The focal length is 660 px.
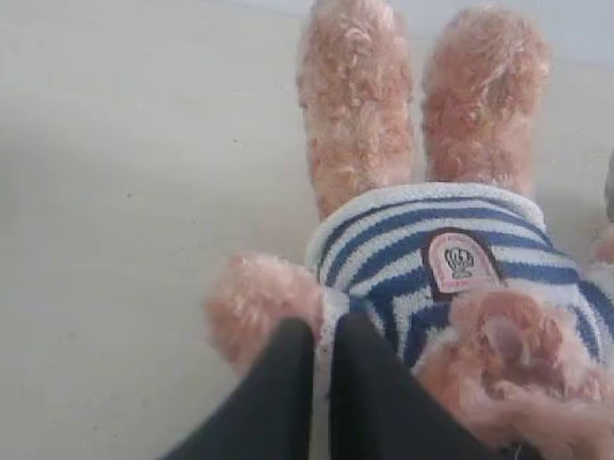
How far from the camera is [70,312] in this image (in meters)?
0.33

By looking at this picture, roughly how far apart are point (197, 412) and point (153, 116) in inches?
9.81

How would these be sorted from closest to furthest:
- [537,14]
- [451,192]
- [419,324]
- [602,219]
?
[419,324], [451,192], [602,219], [537,14]

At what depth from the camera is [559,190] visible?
48.4 centimetres

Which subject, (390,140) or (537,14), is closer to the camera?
(390,140)

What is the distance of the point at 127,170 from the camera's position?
42.7cm

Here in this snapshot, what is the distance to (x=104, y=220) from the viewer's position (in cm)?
38.8

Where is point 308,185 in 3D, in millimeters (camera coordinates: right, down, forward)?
(1, -30, 443)

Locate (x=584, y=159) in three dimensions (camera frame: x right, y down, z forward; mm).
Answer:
(222, -56, 526)

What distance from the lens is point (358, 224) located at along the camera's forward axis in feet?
1.01

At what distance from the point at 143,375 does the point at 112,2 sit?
424 mm

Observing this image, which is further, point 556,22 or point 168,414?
point 556,22

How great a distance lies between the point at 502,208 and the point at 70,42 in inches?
15.40

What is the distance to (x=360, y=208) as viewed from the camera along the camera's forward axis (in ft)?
1.03

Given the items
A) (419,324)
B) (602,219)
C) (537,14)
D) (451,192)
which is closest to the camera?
(419,324)

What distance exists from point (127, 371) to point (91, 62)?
0.991 ft

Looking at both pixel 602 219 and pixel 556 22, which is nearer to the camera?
pixel 602 219

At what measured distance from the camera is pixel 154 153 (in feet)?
1.46

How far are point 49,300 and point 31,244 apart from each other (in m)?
0.04

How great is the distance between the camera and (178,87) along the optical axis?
0.52m

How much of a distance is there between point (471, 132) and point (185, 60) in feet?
0.94

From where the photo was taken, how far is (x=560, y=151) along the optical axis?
530 mm

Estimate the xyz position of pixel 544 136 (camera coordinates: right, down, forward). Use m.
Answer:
(0.196, -0.077, 0.543)
